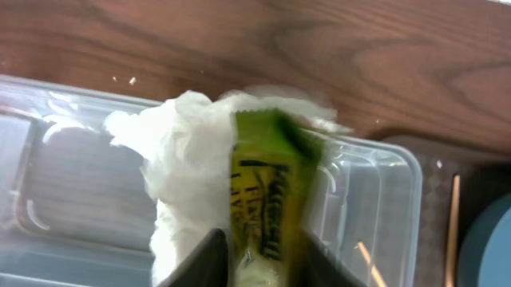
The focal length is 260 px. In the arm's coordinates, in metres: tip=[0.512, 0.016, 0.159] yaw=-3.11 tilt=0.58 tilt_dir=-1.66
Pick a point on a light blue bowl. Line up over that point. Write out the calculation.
Light blue bowl: at (485, 252)
Spot straight below the gripper: (242, 198)
Offset right in the picture ≈ 0.210 m
Offset up in the picture ≈ -0.043 m
Picture right, in the arm's axes = (cos(yaw), sin(yaw)) = (cos(-3.11), sin(-3.11)) = (-1.000, -0.032)
Picture up, in the arm's axes = (-sin(yaw), cos(yaw)) = (0.032, -1.000)
Move = offset right × picture right + offset up × picture up = 0.210 × (-1.000, -0.032) + (-0.043) × (0.032, -1.000) = (-0.211, 0.036) m
Goal = tip + move = (0.512, 0.016) + (-0.211, 0.036) = (0.301, 0.052) m
Length of the move = √((-0.211)² + 0.036²) = 0.214 m
Lined up before moving (within 0.02 m)? 0.214 ≥ 0.02, so no
